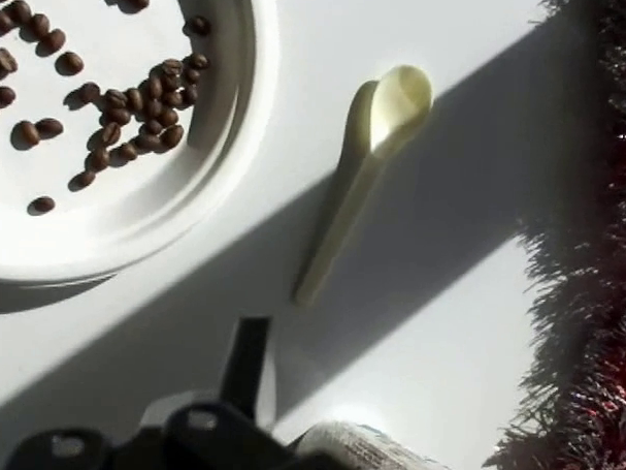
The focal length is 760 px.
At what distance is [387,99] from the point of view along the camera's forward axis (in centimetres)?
42.4

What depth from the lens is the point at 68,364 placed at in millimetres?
375

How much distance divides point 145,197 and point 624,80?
309 millimetres

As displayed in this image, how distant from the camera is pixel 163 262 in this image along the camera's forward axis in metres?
0.39

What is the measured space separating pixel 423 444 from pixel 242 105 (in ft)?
0.79

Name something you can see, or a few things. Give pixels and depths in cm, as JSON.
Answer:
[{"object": "spoon", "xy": [348, 198], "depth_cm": 42.3}]

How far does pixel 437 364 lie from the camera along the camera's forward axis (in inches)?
18.30

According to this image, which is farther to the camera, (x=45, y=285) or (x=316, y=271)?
(x=316, y=271)

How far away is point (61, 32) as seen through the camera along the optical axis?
13.86 inches

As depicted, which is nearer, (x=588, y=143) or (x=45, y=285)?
(x=45, y=285)

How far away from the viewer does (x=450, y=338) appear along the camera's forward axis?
0.47 meters

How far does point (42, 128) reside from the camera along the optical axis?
0.35 meters

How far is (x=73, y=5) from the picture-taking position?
354 millimetres

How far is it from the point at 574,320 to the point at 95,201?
12.74 inches

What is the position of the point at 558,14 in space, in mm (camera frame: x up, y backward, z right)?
(135, -465, 151)

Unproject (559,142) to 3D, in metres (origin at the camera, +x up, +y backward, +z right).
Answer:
(0.059, -0.480, 0.157)

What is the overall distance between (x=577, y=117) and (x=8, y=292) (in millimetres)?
351

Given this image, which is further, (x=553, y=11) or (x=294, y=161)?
(x=553, y=11)
